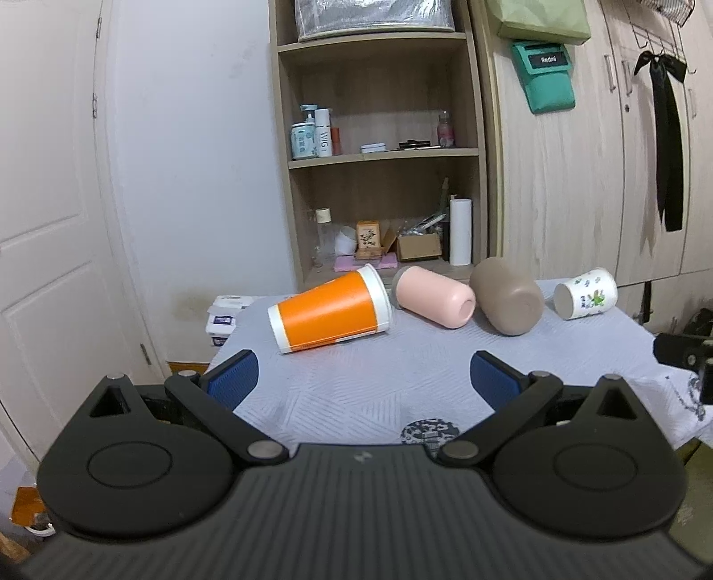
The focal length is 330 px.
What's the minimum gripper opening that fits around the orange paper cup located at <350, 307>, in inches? About 2.8 in, judging by the image.
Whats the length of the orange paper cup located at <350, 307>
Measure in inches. Maybe 5.5 in.
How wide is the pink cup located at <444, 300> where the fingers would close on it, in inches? Around 2.3 in, I'd say.
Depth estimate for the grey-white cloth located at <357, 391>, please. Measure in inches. Roughly 12.8 in.
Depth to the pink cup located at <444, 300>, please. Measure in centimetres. 41.2 cm, roughly.
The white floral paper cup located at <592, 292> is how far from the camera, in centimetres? Depth: 38.2 cm.
